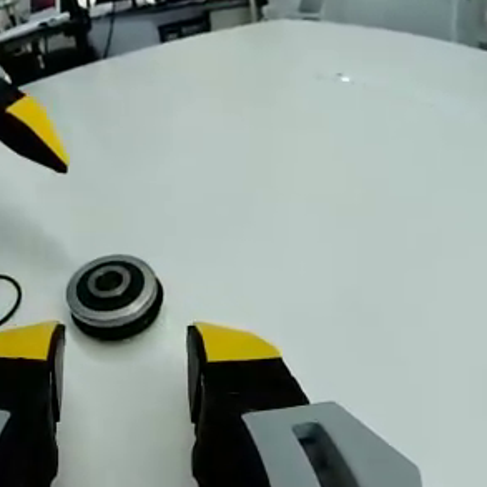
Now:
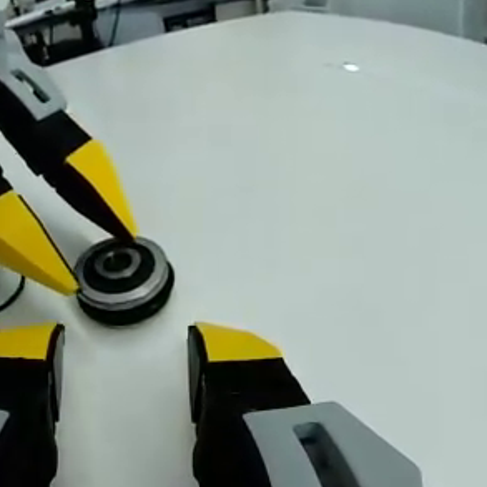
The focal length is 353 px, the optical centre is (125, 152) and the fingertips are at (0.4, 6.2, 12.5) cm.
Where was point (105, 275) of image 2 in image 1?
[97, 293]
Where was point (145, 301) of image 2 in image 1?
[136, 317]
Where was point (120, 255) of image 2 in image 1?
[111, 274]
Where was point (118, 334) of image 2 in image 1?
[111, 349]
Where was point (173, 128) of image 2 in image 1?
[164, 142]
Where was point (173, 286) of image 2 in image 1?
[162, 303]
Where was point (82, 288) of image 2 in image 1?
[75, 306]
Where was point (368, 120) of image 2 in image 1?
[359, 131]
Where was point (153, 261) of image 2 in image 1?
[143, 280]
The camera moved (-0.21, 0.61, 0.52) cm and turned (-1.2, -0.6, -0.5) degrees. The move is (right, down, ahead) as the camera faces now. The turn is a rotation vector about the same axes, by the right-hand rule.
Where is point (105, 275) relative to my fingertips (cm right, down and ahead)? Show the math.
In image 1: (97, 293)
Lens distortion: small
With the camera's turn undone = (97, 293) rotated by (1.2, 0.6, 0.5) degrees = (100, 284)
Shift in y = 284 - 275 = 9 px, too small to triangulate
Depth ~ 13.9 cm
Right of the camera ~ -0.8 cm
Down from the camera ~ 5.0 cm
From the fingertips = (right, down, depth) - fingertips = (-0.8, 5.0, 13.9) - (0.4, 6.2, 12.5) = (-1.2, -1.2, 1.4) cm
Would the fingertips close on that exact spot? maybe
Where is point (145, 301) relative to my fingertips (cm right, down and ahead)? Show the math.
In image 1: (136, 317)
Lens distortion: too large to triangulate
Depth ~ 12.9 cm
Right of the camera ~ 0.8 cm
Down from the camera ~ 5.8 cm
From the fingertips = (right, down, depth) - fingertips = (0.8, 5.8, 12.9) - (0.4, 6.2, 12.5) = (0.4, -0.4, 0.4) cm
Would the fingertips close on that exact spot? yes
